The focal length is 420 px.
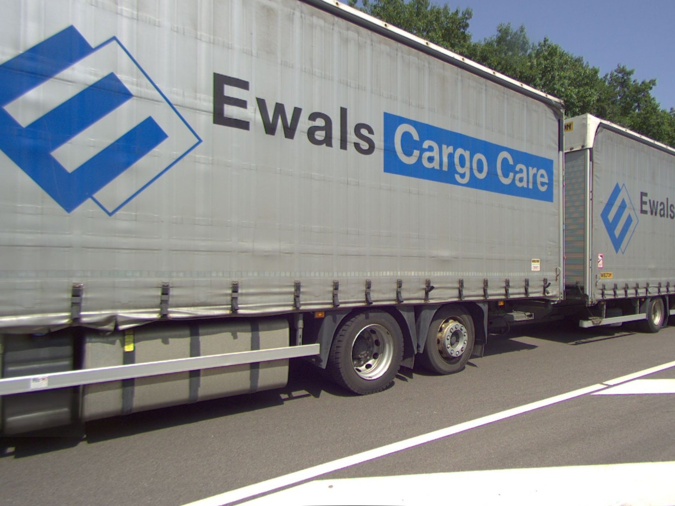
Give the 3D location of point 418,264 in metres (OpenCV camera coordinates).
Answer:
(0.95, 0.13, 4.86)

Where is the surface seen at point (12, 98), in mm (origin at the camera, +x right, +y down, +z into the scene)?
(-2190, -1001, 2921)

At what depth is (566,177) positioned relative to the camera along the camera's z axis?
6.76 m

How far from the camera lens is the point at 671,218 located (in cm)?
917

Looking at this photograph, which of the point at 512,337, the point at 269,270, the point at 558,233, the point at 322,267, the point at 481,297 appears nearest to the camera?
the point at 269,270

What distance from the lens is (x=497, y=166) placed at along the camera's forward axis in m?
5.80

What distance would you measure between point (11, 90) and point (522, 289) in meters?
6.11

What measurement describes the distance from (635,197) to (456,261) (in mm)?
5373

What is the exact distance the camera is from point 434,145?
5159mm

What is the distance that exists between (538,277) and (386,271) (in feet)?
9.87

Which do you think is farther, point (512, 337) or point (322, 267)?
point (512, 337)

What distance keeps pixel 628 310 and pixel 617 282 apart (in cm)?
83

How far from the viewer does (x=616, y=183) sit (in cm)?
775

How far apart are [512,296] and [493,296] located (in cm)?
33

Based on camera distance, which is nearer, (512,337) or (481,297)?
(481,297)

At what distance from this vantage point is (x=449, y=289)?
5223 millimetres

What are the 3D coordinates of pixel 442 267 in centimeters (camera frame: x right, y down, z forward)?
(132, 17, 515)

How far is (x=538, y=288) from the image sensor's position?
634 centimetres

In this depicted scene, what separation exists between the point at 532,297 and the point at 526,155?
2462 millimetres

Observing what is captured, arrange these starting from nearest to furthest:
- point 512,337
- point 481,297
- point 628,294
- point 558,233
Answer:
point 481,297, point 558,233, point 512,337, point 628,294

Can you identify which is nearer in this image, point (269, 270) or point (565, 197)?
point (269, 270)

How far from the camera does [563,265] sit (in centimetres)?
674

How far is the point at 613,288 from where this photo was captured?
7.69m
